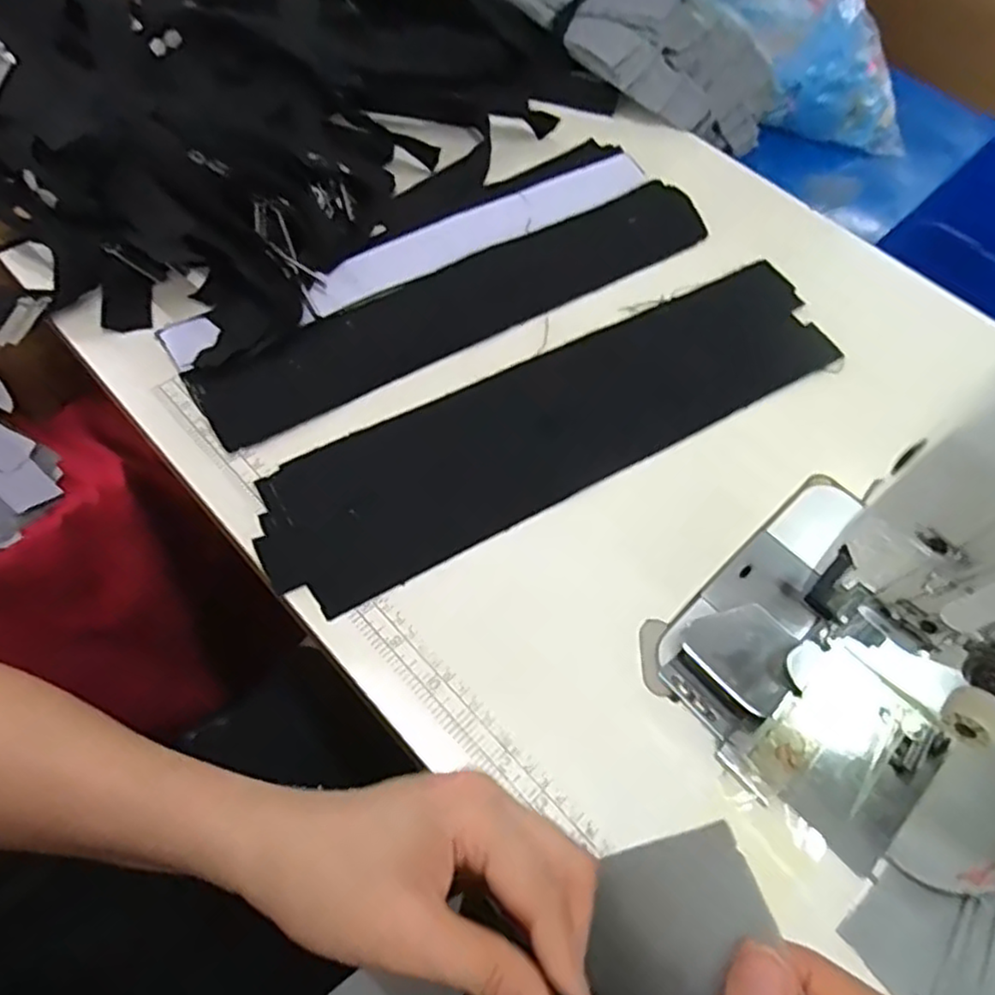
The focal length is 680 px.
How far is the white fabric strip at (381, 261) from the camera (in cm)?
50.9
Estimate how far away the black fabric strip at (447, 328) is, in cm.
48.4
